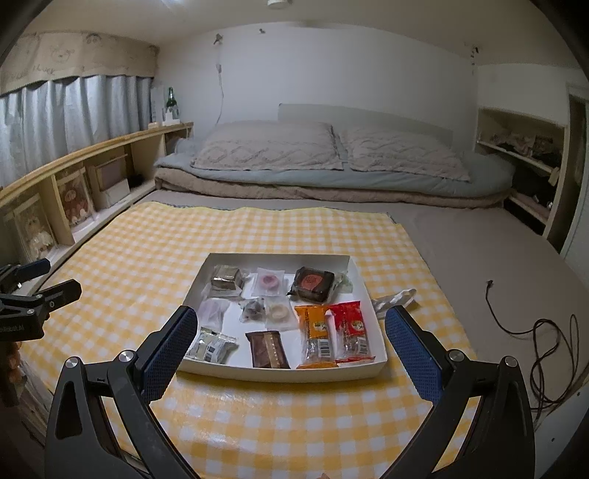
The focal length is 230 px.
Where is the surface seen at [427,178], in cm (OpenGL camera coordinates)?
(63.2, 29.0, -86.7)

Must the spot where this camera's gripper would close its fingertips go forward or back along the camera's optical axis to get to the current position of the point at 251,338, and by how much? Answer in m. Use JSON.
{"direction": "forward", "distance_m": 0.198}

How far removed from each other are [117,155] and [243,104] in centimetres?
78.2

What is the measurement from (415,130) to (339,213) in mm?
1054

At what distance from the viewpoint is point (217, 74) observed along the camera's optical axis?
3.443ft

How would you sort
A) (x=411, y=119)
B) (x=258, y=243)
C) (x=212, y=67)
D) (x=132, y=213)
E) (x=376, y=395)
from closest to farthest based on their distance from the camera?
(x=376, y=395), (x=258, y=243), (x=132, y=213), (x=212, y=67), (x=411, y=119)

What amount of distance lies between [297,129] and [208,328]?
3.408 feet

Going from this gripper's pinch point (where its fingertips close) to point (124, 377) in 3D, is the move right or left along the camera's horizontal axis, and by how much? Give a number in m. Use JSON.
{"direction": "left", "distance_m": 0.056}

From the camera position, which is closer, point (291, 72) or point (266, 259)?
point (266, 259)

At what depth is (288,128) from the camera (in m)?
1.065

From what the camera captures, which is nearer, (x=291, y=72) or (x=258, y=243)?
(x=258, y=243)

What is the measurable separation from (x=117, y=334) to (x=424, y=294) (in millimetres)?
608

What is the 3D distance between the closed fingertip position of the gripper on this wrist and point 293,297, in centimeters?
30.4

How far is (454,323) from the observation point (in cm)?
32.9

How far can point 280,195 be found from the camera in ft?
3.006

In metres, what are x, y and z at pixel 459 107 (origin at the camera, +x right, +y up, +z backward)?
(1.226, 0.971, -1.054)

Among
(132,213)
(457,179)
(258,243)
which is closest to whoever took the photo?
(258,243)

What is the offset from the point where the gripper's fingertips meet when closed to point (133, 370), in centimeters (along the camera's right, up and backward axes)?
(-5.7, -0.9, 7.2)

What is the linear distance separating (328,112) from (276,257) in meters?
1.113

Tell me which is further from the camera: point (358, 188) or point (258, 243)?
point (358, 188)

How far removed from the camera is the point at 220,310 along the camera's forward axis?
383 millimetres

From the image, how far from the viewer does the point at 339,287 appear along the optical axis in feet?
1.434

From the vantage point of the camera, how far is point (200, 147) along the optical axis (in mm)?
1040

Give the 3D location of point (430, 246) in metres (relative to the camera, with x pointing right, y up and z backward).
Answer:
(0.431, -0.013, -0.595)

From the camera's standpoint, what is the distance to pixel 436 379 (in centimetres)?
5.7

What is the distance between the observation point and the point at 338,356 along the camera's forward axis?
0.295 m

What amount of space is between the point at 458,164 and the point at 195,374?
133.5 centimetres
